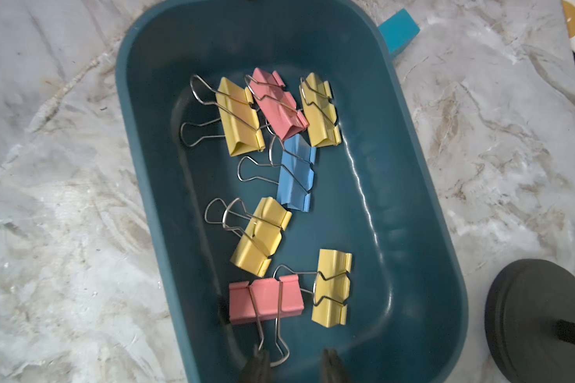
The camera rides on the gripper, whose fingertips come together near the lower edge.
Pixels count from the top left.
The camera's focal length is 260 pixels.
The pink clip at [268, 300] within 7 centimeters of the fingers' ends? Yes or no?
no

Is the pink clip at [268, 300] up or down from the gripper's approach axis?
down

